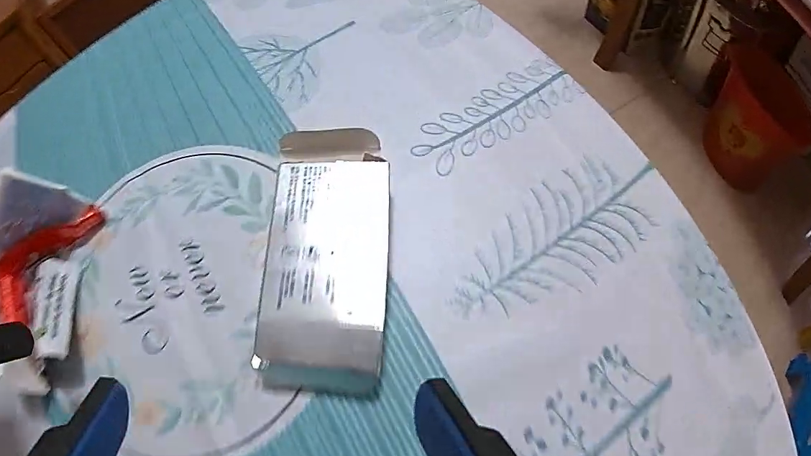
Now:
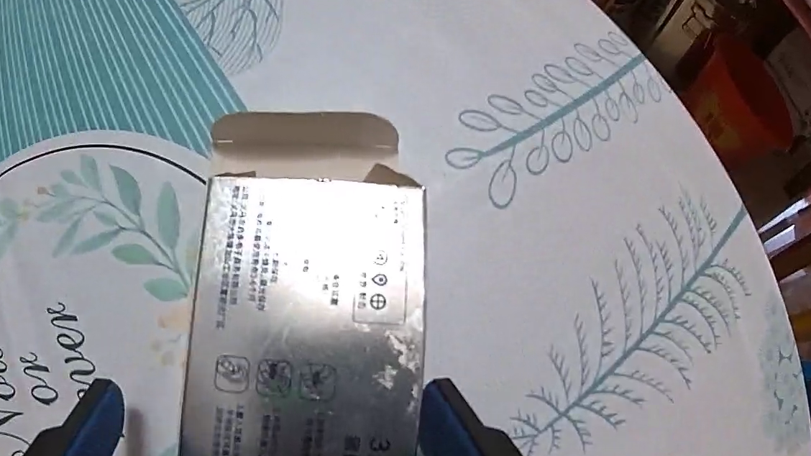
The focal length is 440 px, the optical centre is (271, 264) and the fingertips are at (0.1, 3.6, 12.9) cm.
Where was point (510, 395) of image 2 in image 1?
[449, 277]
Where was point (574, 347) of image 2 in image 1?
[493, 252]
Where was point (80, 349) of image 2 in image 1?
[200, 263]
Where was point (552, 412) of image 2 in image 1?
[480, 289]
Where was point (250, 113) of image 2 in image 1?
[298, 131]
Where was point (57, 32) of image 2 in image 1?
[173, 81]
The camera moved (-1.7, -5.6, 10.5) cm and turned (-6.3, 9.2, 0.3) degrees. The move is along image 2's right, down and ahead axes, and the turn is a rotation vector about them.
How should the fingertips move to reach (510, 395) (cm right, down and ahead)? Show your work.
Match in image 1: (449, 277)
Lens distortion: too large to triangulate
Depth ≈ 11.4 cm
Right of the camera ≈ 7.2 cm
Down from the camera ≈ 4.0 cm
Offset = (right, down, depth) - fingertips = (7.2, 4.0, 11.4) - (0.1, 3.6, 12.9) = (7.1, 0.4, -1.5) cm
Would closing now pinch that exact spot? no
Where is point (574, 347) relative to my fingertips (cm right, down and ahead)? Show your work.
Match in image 1: (493, 252)
Lens distortion: too large to triangulate
Depth ≈ 11.3 cm
Right of the camera ≈ 9.6 cm
Down from the camera ≈ 2.6 cm
Offset = (right, down, depth) - fingertips = (9.6, 2.6, 11.3) - (0.1, 3.6, 12.9) = (9.5, -1.0, -1.6) cm
Would closing now pinch that exact spot? no
